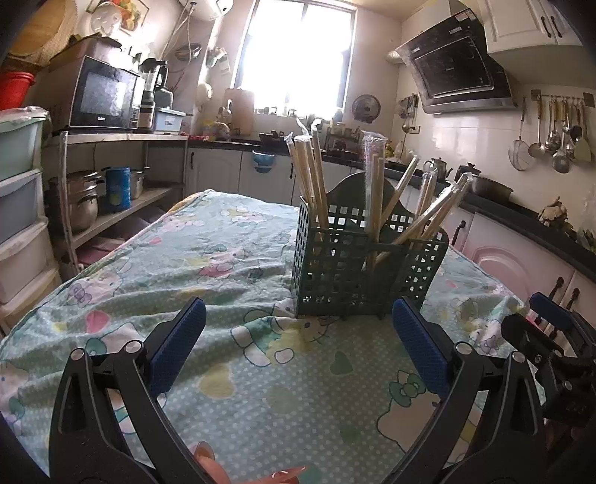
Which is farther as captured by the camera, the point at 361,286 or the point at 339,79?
the point at 339,79

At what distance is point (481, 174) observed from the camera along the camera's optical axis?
966 mm

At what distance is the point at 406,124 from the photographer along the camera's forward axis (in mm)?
1787

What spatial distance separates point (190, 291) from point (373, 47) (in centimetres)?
274.4

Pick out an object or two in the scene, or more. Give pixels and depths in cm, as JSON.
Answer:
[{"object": "worktop", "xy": [186, 268], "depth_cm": 28.8}, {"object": "green lattice basket", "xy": [335, 272], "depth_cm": 23.0}, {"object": "pale green cloth", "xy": [261, 402], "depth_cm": 13.9}]

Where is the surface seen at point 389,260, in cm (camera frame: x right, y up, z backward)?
(9.9, -2.5, -23.3)

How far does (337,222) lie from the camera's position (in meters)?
0.28

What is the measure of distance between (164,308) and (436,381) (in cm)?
24.4

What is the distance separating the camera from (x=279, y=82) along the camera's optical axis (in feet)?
6.34

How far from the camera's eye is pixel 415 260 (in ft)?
0.78

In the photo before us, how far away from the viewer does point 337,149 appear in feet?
6.54

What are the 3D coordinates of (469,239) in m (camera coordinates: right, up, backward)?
(0.530, -0.007, -0.566)

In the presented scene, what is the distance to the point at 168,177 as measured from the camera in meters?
1.51

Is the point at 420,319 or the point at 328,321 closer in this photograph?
the point at 420,319

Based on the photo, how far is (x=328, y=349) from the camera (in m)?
0.20

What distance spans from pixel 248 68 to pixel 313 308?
245.8 cm

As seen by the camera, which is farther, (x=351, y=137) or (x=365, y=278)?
(x=351, y=137)

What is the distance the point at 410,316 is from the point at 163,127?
155.2 cm
